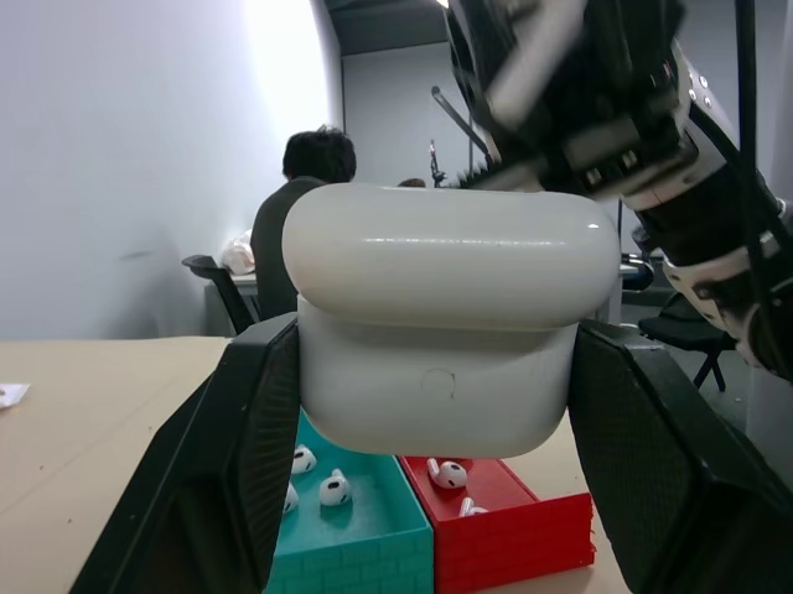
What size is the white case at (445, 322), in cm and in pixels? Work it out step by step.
Actual size ≈ 5.0 cm
Edge pixels: (297, 316), (576, 329)
Size in pixels = √((576 − 297)² + (329 − 316)²) = 279 px
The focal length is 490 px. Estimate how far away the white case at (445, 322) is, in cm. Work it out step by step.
Depth = focal length × actual size / size in pixels = 490 × 5.0 / 279 = 8.8 cm
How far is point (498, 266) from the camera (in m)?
0.074
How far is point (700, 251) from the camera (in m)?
0.254
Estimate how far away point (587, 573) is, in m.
0.236
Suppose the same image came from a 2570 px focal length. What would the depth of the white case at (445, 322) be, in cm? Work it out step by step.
Depth = focal length × actual size / size in pixels = 2570 × 5.0 / 279 = 46.1 cm
